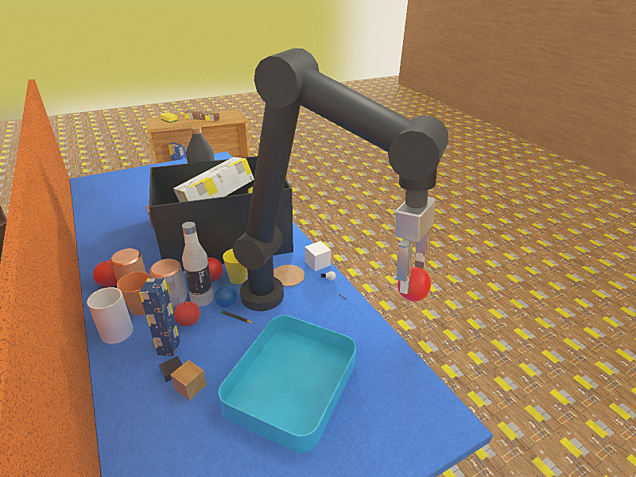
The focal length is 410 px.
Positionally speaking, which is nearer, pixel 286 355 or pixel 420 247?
pixel 420 247

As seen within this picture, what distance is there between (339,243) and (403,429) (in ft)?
5.924

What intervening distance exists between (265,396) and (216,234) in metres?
0.493

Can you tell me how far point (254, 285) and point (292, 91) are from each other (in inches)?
20.10

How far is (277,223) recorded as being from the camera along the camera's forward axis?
47.46 inches

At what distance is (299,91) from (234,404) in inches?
24.39

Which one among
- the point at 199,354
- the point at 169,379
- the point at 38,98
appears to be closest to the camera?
the point at 169,379

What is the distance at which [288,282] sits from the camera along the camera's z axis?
3.774ft

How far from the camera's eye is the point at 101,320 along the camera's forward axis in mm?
919

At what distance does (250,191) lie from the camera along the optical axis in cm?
129.8

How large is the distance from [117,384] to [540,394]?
1.596 meters

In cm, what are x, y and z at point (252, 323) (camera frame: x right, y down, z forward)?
(-16.2, 21.0, 101.8)

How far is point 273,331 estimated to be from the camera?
3.226 feet

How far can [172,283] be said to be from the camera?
102.2 cm

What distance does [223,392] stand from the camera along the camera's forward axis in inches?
32.44

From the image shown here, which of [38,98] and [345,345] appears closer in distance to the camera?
[345,345]

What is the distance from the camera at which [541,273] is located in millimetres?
2354

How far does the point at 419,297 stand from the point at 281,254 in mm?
533

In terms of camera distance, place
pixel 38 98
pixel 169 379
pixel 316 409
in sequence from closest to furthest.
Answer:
1. pixel 316 409
2. pixel 169 379
3. pixel 38 98

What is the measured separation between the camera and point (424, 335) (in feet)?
6.360

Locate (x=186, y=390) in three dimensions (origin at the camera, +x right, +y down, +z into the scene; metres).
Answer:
(-0.264, 0.305, 0.823)

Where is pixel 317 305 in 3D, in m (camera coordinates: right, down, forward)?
(-0.001, 0.177, 1.080)
